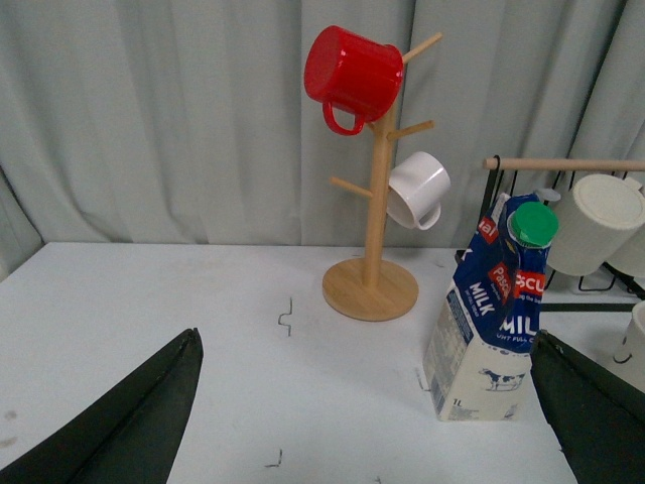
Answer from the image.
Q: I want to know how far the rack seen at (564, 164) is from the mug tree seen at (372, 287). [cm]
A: approximately 27.5 cm
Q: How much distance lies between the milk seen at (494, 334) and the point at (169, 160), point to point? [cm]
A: approximately 44.0 cm
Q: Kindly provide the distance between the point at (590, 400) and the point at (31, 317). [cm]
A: approximately 57.8 cm
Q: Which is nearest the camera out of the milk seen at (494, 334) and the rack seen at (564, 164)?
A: the milk
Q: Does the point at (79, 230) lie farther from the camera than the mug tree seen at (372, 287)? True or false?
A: true
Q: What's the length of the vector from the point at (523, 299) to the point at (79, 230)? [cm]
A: approximately 60.9 cm
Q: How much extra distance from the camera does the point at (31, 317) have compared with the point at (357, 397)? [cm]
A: approximately 9.7 cm
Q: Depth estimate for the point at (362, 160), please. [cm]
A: approximately 52.1 cm
